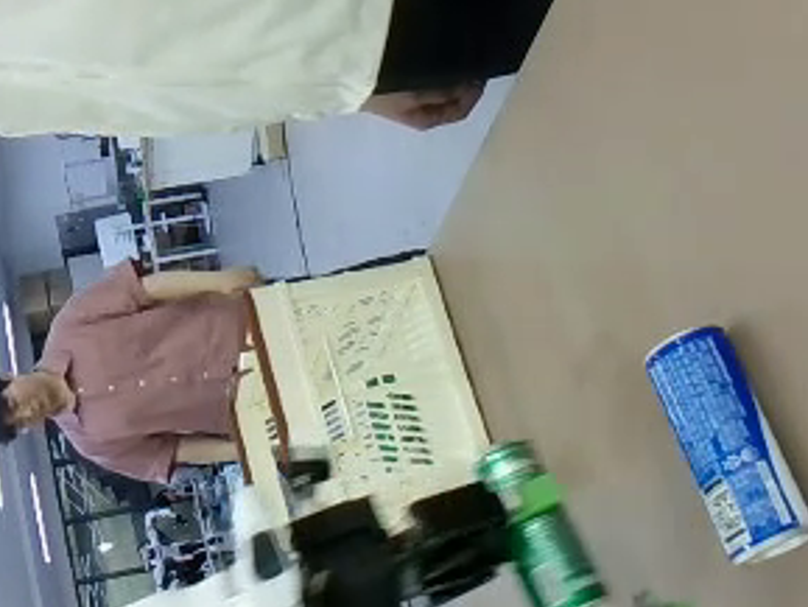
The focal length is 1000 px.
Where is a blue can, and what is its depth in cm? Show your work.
Location: (725, 440)
Edge pixels: (679, 333), (778, 556)
Apparent size = √((778 − 679)² + (556 − 333)²) = 244 px
Real size ≈ 14.0 cm
Depth = focal length × real size ÷ apparent size = 1000 × 14.0 ÷ 244 = 57.4 cm
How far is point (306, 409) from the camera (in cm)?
97.4
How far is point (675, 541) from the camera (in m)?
0.69
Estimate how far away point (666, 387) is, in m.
0.57
